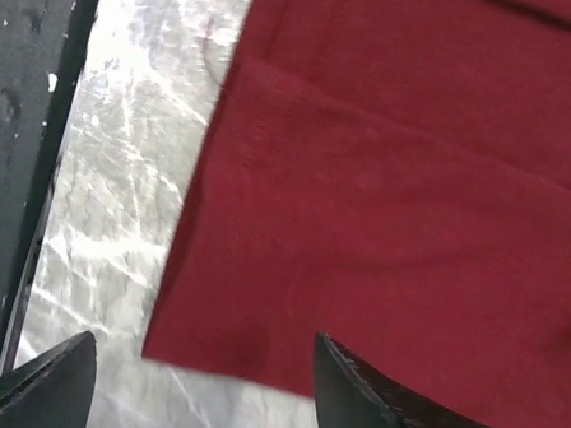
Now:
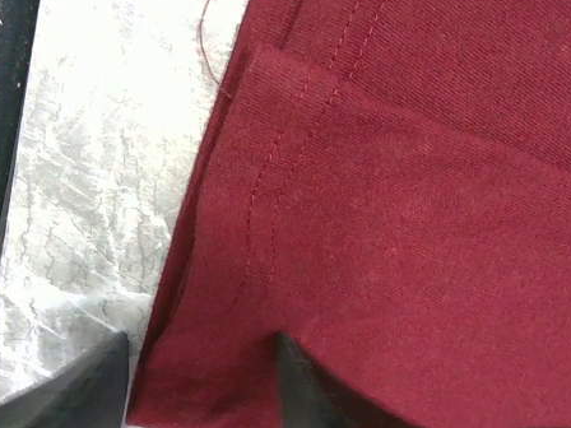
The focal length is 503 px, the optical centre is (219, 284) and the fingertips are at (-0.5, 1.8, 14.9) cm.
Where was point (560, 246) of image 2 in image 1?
[482, 211]
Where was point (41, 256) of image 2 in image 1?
[80, 213]
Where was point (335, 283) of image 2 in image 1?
[308, 238]
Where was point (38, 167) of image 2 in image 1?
[84, 141]
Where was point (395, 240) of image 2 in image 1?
[352, 205]
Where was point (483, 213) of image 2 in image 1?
[418, 185]
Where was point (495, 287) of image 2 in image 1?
[434, 243]
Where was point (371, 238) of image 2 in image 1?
[334, 203]
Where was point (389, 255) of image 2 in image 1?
[348, 217]
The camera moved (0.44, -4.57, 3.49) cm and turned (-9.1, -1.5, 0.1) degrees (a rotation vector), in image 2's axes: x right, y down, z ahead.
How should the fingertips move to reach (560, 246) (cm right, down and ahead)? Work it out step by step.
Same point in image 1: (482, 211)
Lens distortion: small
With the camera's turn undone = (482, 211) rotated by (9.1, 1.5, -0.1) degrees = (509, 125)
Parallax in y = 125 − 246 = -121 px
Pixels from centre = 125 − 284 = -159 px
Depth = (focal length × move down − pixels from centre × move ahead) / parallax = (503 × (-4.57) − (-159) × 3.49) / (-121) = (-2298.71 − (-554.91)) / (-121) = -1743.8 / (-121) = 14.4 cm
Right of the camera = (x − centre x) × depth / focal length = (560 − 219) × 14.4 / 503 = 9.8 cm
Down from the camera = (y − centre y) × depth / focal length = (246 − 284) × 14.4 / 503 = -1.1 cm
From the fingertips = (right, down, depth) − fingertips = (9.8, -1.1, 14.4) − (-0.5, 1.8, 14.9) = (10.3, -2.9, -0.5) cm
Between the fingers? no
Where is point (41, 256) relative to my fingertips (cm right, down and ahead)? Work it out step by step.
Same point in image 1: (80, 213)
Lens distortion: small
With the camera's turn undone = (80, 213) rotated by (9.1, 1.5, -0.1) degrees = (89, 130)
Parallax in y = 130 − 256 = -126 px
Pixels from centre = 130 − 284 = -154 px
Depth = (focal length × move down − pixels from centre × move ahead) / parallax = (503 × (-4.57) − (-154) × 3.49) / (-126) = (-2298.71 − (-537.46)) / (-126) = -1761.25 / (-126) = 14.0 cm
Right of the camera = (x − centre x) × depth / focal length = (41 − 219) × 14.0 / 503 = -5.0 cm
Down from the camera = (y − centre y) × depth / focal length = (256 − 284) × 14.0 / 503 = -0.8 cm
From the fingertips = (right, down, depth) − fingertips = (-5.0, -0.8, 14.0) − (-0.5, 1.8, 14.9) = (-4.5, -2.6, -0.9) cm
Between the fingers? no
